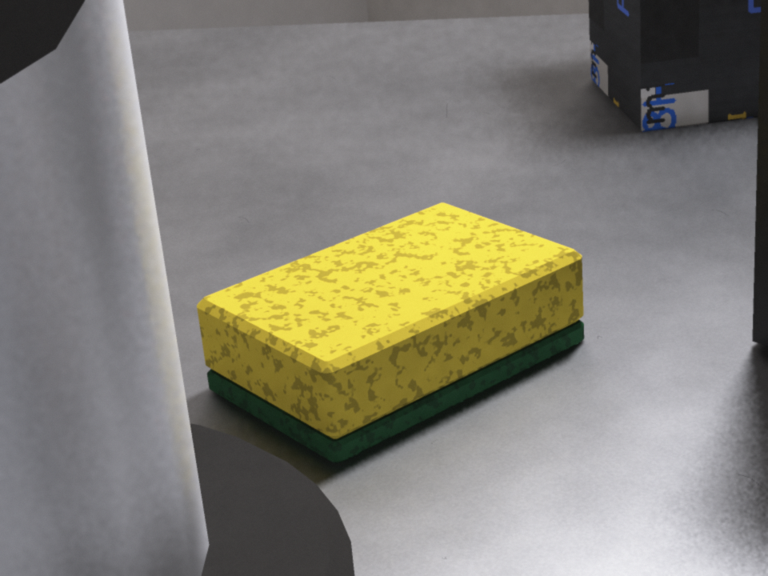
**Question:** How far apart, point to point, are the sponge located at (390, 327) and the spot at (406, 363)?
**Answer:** 0.9 cm

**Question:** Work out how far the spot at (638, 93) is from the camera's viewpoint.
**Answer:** 54.1 cm

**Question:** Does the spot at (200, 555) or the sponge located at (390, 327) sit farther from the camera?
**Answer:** the sponge located at (390, 327)

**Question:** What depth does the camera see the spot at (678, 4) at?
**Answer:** 52.6 cm

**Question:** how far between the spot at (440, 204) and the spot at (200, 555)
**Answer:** 18.8 cm

